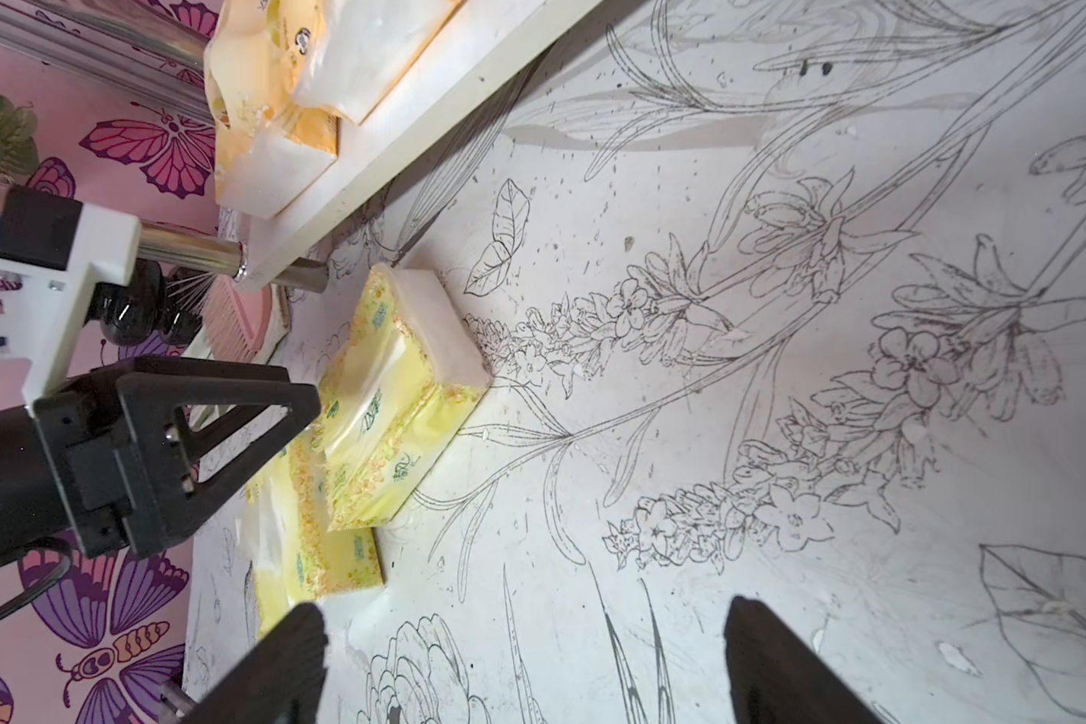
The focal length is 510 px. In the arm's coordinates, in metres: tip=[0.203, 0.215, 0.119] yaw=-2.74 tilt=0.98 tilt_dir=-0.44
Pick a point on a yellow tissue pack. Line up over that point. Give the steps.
Yellow tissue pack: at (403, 385)
Going straight down, the gripper lands at: (762, 556)
Offset right in the image ≈ -0.164 m
Offset up in the image ≈ 0.063 m
Image right, in the arm's axes = (cos(yaw), sin(yaw)) = (cos(-2.74), sin(-2.74)) = (-0.920, -0.391)
Image up, in the arm's axes = (-sin(yaw), cos(yaw)) = (0.391, -0.920)
Move = offset right · image right + offset up · image up = -0.164 · (-0.920, -0.391) + 0.063 · (0.391, -0.920) = (0.176, 0.006) m
Goal = tip + move = (0.203, 0.215) + (0.176, 0.006) = (0.379, 0.221) m
Length of the move = √(0.176² + 0.006²) = 0.176 m
Lined up to begin with (within 0.02 m)? 0.176 ≥ 0.02, so no
